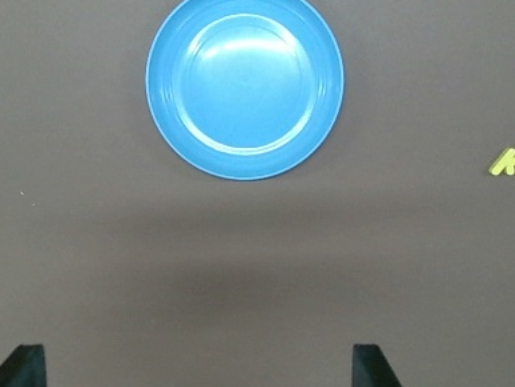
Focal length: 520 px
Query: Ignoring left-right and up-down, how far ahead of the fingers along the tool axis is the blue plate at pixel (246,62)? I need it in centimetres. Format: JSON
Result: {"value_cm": 38.1}
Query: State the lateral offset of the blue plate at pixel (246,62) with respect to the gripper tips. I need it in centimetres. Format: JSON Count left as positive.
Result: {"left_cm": -2.2}
